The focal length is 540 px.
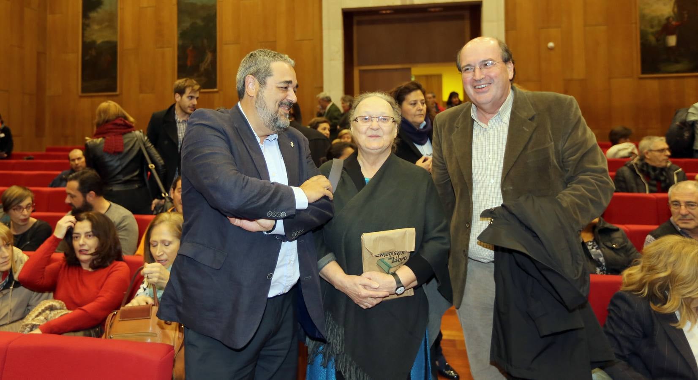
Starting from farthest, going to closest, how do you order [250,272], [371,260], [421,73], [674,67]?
[421,73], [674,67], [371,260], [250,272]

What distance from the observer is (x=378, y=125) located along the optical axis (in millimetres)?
2000

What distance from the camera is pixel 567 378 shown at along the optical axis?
1.63 m

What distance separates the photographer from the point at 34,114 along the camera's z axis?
11.3 meters

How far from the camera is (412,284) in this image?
1.89m

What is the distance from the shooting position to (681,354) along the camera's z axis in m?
1.97

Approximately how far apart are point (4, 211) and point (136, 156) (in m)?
0.94

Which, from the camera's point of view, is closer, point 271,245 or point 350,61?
point 271,245

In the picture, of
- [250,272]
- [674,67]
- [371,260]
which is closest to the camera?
[250,272]

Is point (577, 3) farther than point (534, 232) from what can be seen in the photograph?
Yes

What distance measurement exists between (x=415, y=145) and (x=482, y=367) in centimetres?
155

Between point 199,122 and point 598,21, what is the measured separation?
974cm

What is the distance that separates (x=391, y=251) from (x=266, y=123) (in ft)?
2.04

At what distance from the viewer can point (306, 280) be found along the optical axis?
176cm

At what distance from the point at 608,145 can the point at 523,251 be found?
8059 mm

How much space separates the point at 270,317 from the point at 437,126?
1017 millimetres

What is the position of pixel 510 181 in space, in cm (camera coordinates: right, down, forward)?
(56, -3, 185)

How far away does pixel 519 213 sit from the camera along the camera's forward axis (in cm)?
163

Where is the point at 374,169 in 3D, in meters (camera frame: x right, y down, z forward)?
(0.10, -0.08, 2.06)

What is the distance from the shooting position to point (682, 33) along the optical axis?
922cm

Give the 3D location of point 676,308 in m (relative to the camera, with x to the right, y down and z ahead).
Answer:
(1.23, 0.44, 2.01)

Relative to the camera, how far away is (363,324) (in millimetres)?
1909

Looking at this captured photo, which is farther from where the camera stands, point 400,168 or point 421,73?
point 421,73
